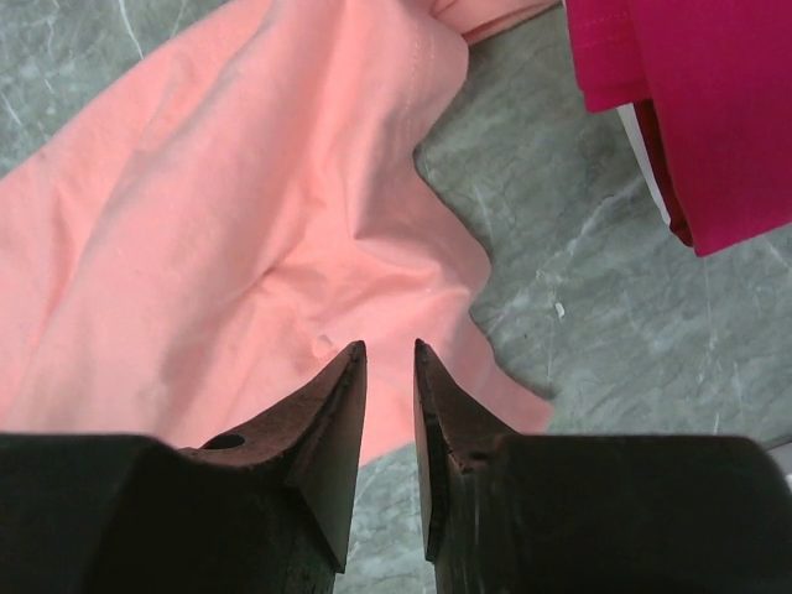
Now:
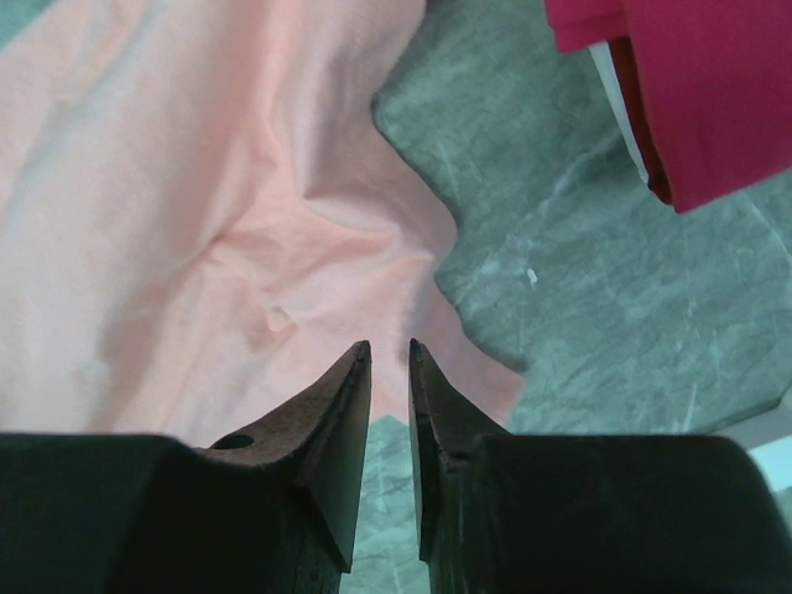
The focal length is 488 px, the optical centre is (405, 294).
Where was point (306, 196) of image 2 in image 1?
[356, 236]
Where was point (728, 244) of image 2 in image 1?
[747, 282]
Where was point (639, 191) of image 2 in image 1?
[661, 231]
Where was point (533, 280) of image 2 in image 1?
[561, 313]
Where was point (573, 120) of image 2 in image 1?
[599, 167]
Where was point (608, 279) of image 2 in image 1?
[632, 313]
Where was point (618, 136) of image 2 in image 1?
[641, 181]
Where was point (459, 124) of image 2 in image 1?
[494, 170]
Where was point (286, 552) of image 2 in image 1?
on the gripper
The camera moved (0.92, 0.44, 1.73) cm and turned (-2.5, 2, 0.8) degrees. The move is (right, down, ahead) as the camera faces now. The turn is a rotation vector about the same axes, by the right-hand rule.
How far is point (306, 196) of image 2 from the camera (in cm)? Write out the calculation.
Same point in image 1: (356, 236)
Lens distortion: small
With the camera's turn undone = (356, 236) rotated by (2.5, -2, -0.8) degrees = (337, 215)
Disparity in x = 337 - 306 = 31 px
Pixels from centre = 337 - 405 = -68 px
Depth = (focal length * move right - pixels from centre * move ahead) / disparity = (488 * 0.92 - (-68) * 1.73) / 31 = (448.96 - (-117.64)) / 31 = 566.6 / 31 = 18.3 cm
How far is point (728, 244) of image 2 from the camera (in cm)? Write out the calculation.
Same point in image 1: (747, 282)
Lens distortion: small
With the camera's turn undone = (747, 282) rotated by (2.5, -2, -0.8) degrees = (723, 257)
Disparity in y = 257 - 244 = 13 px
Pixels from centre = 257 - 294 = -37 px
Depth = (focal length * move down - pixels from centre * move ahead) / disparity = (488 * 0.44 - (-37) * 1.73) / 13 = (214.72 - (-64.01)) / 13 = 278.73 / 13 = 21.4 cm
